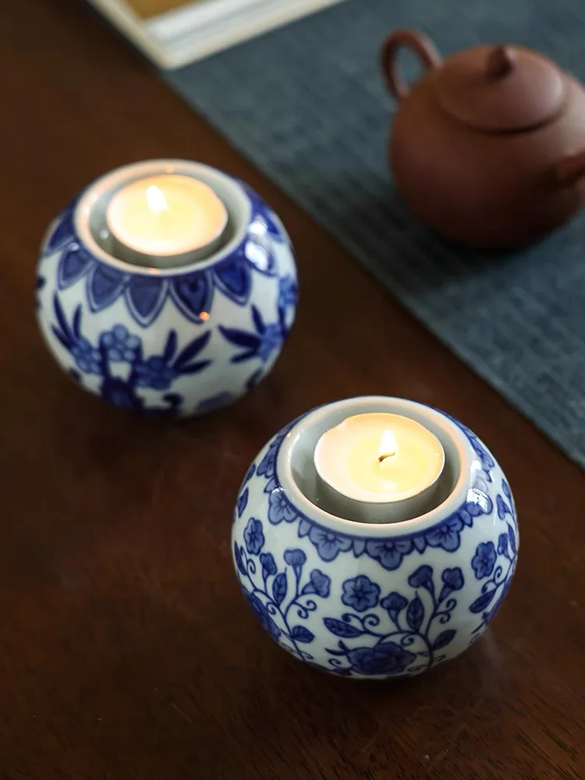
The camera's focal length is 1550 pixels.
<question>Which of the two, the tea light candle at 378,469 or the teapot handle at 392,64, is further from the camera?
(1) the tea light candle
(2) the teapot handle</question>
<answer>2</answer>
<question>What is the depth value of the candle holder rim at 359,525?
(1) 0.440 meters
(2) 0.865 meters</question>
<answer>1</answer>
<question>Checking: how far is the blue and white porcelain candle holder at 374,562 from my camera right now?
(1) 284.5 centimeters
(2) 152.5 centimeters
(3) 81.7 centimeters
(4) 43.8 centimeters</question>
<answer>4</answer>
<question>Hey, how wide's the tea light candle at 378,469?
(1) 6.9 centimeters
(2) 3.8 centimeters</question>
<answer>2</answer>
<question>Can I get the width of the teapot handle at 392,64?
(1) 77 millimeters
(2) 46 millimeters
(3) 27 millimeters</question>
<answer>3</answer>
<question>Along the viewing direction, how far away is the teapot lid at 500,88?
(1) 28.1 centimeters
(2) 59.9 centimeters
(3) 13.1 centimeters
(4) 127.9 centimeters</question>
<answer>2</answer>
